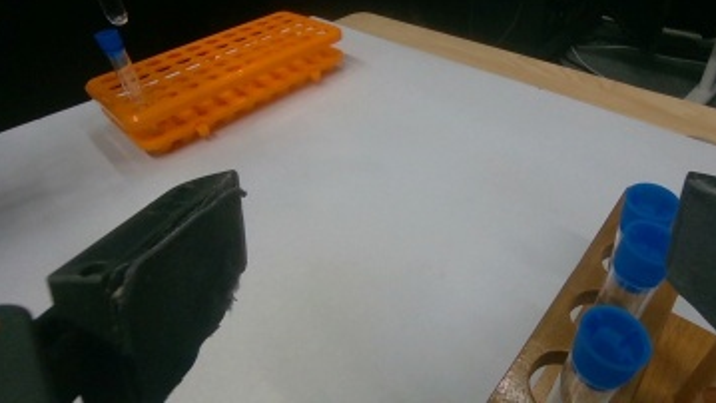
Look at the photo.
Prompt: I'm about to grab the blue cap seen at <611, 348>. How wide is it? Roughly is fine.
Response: Roughly 2cm.

